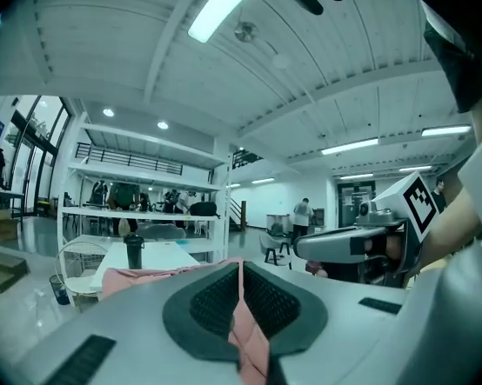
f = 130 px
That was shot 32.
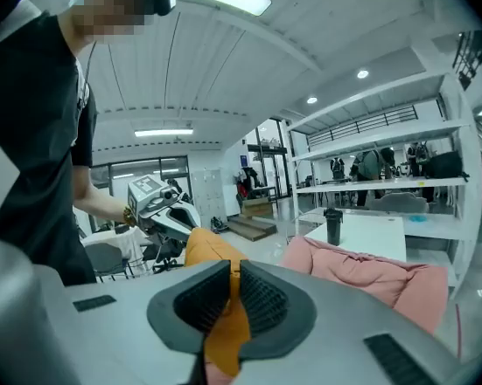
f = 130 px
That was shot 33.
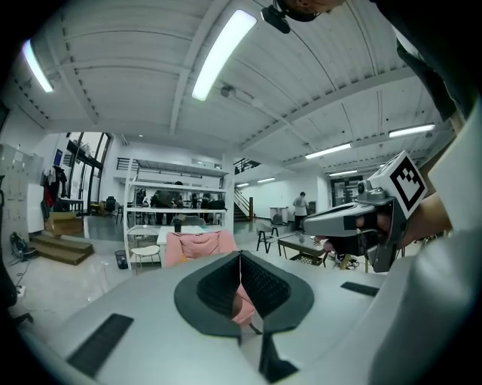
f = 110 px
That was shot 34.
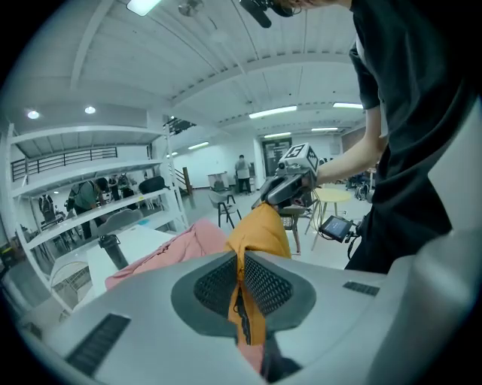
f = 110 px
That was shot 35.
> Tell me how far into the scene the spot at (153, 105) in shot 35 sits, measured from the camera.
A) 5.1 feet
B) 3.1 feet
A
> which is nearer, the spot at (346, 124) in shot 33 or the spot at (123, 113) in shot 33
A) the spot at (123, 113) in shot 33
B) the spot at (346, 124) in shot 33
B
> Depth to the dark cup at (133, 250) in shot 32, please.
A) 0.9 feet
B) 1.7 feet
B
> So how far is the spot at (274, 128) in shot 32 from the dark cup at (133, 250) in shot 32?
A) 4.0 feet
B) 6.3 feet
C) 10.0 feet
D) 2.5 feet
C
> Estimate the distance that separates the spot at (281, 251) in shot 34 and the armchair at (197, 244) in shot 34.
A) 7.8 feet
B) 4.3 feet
A
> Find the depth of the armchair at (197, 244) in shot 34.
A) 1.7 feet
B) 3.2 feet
B
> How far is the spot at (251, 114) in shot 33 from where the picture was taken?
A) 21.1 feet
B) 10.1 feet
B
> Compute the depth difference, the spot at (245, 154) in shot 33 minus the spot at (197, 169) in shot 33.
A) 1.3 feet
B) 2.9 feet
B
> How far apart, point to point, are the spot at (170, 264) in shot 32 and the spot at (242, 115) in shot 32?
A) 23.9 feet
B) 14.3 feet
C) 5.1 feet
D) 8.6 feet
D
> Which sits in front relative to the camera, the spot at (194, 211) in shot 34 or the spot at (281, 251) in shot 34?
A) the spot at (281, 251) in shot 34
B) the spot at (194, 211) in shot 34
B
